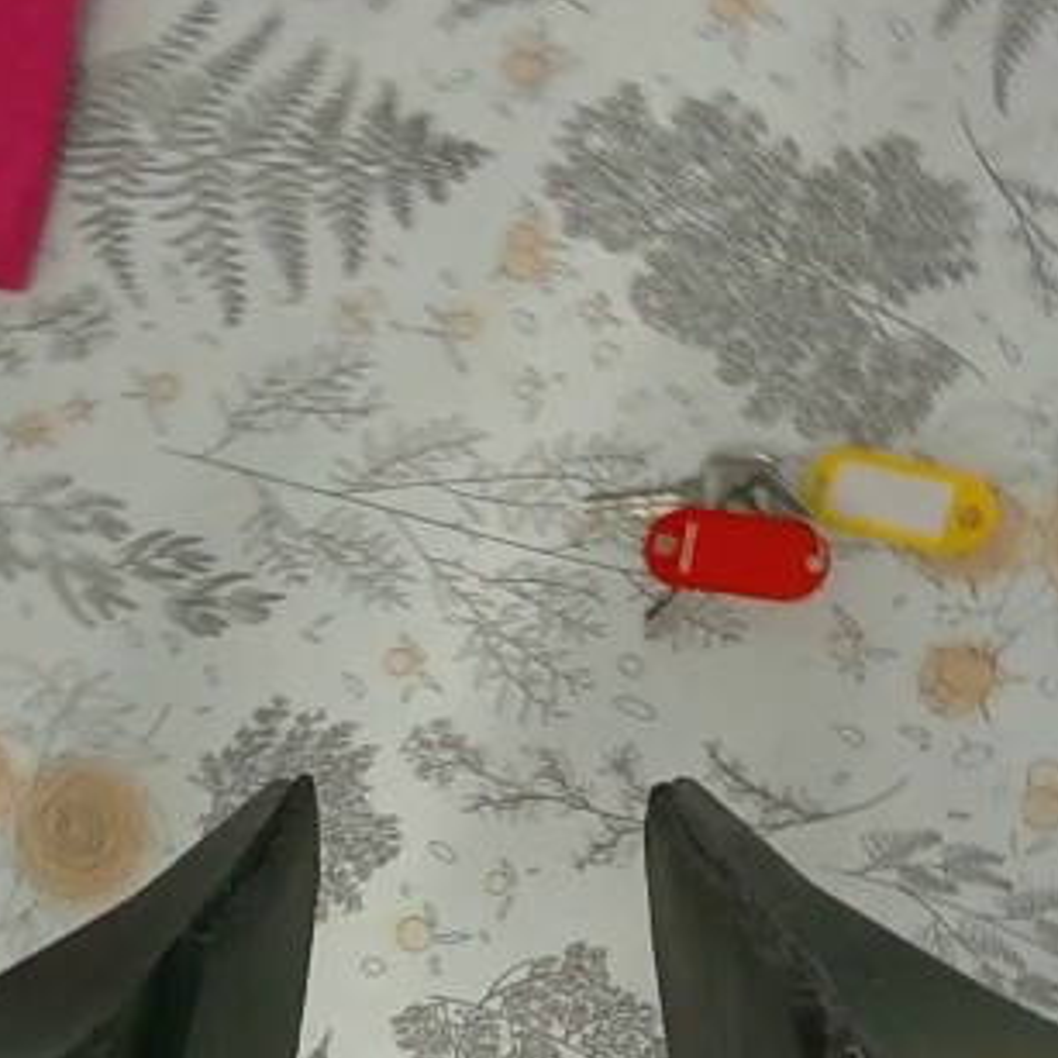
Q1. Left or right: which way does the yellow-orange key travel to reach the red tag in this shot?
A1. left

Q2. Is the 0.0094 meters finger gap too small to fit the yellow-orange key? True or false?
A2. true

